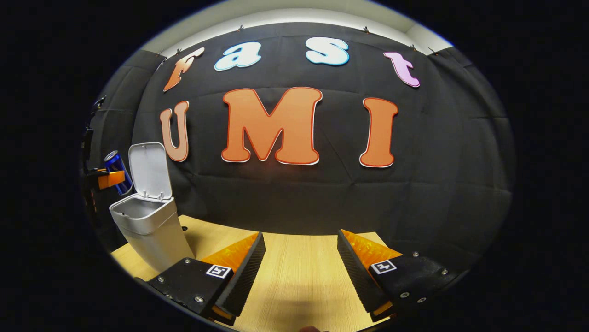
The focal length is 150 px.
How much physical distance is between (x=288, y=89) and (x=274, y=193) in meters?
0.43

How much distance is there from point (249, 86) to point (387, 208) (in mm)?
792

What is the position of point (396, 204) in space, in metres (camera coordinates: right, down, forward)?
(0.456, 0.175, 0.524)

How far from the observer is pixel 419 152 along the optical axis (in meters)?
0.46

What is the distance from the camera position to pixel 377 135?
0.45 meters

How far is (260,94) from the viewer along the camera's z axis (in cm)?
44.6

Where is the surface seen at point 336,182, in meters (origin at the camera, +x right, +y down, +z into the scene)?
(0.149, 0.051, 0.509)

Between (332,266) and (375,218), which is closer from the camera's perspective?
(332,266)

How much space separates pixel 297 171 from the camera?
50.5 centimetres

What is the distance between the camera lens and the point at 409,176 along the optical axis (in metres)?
0.48

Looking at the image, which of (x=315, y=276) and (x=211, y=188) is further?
(x=211, y=188)

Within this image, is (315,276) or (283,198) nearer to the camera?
(315,276)

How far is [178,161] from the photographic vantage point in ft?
1.69

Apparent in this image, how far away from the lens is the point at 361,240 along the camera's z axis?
109 millimetres

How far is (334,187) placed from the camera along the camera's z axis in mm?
516

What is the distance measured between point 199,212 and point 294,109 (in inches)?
27.71

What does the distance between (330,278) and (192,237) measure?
59.1 centimetres
